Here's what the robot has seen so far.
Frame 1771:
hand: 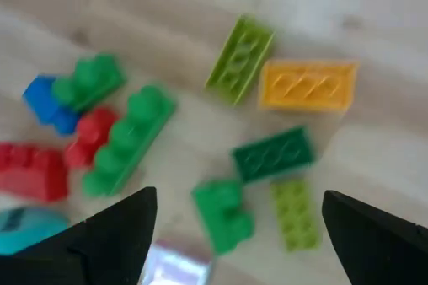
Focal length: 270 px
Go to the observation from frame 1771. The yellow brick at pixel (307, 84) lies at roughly twenty centimetres from the camera.
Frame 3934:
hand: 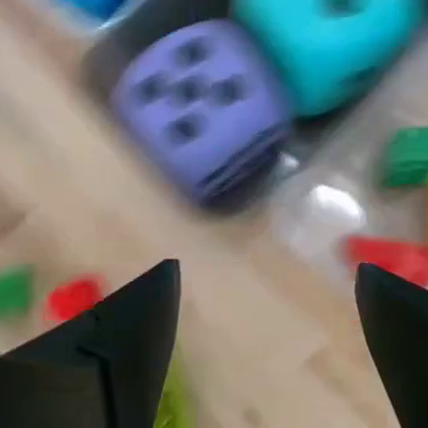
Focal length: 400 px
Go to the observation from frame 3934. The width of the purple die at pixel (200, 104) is nine centimetres.
